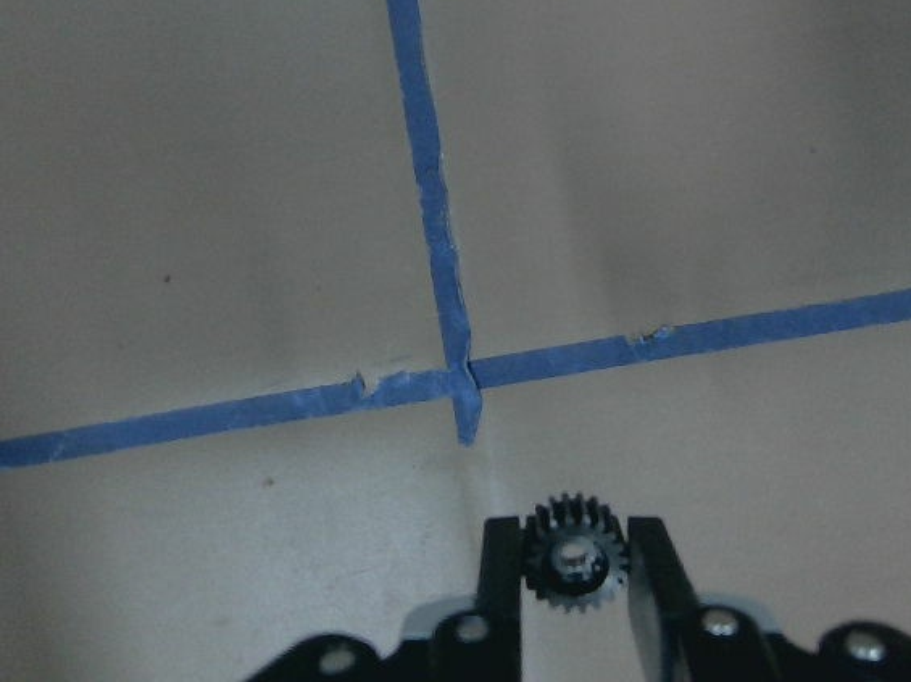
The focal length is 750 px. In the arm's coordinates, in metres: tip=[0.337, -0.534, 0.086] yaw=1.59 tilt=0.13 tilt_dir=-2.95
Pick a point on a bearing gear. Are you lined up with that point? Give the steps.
Bearing gear: at (574, 548)
Spot straight below the gripper: (574, 564)
Offset right in the image: about 0.000 m
Offset up in the image: about 0.003 m
Image right, in the arm's axes = (cos(yaw), sin(yaw)) = (cos(1.59), sin(1.59)) = (-0.019, 1.000)
Image up, in the arm's axes = (-sin(yaw), cos(yaw)) = (-1.000, -0.019)
Move = offset right * image right + offset up * image up = 0.000 * (-0.019, 1.000) + 0.003 * (-1.000, -0.019) = (-0.003, 0.000) m
Goal = tip + move = (0.337, -0.534) + (-0.003, 0.000) = (0.334, -0.534) m
Distance to move = sqrt((-0.003)^2 + 0.000^2) = 0.003 m
Lined up (within 0.02 m)? 0.003 < 0.02, so yes
